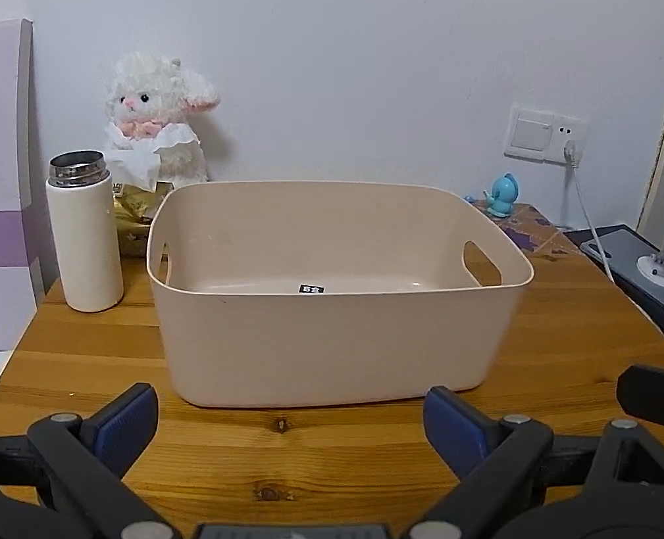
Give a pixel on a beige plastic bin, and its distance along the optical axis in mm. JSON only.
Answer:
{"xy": [338, 352], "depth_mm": 333}

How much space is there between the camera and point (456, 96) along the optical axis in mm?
749

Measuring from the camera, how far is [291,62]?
68.8 centimetres

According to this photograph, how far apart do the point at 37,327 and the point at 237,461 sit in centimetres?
25.4

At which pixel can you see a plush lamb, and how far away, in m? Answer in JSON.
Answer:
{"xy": [154, 129], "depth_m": 0.595}

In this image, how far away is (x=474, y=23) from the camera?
690mm

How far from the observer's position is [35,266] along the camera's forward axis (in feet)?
2.222

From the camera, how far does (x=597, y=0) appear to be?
68.3 cm

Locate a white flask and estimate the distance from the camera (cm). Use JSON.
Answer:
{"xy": [85, 234], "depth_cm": 40.9}

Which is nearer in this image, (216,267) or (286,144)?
(216,267)

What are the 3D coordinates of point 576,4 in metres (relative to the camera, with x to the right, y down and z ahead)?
(0.432, -0.456, 0.685)

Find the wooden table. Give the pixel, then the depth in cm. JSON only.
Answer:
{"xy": [358, 464], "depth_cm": 33.4}

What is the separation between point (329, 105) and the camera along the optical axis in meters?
0.729

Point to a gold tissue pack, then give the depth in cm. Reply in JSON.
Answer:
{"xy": [134, 217], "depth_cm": 53.9}

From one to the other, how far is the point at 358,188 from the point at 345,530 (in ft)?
1.472

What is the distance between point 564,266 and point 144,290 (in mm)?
554

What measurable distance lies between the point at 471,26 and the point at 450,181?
0.268 m

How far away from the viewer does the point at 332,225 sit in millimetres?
503

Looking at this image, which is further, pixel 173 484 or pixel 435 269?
pixel 435 269

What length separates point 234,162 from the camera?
2.470 ft

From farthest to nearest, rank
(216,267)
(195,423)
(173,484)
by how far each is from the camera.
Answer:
1. (216,267)
2. (195,423)
3. (173,484)

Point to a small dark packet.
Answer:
(310, 290)

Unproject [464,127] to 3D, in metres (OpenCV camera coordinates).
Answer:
(0.223, -0.235, 0.778)
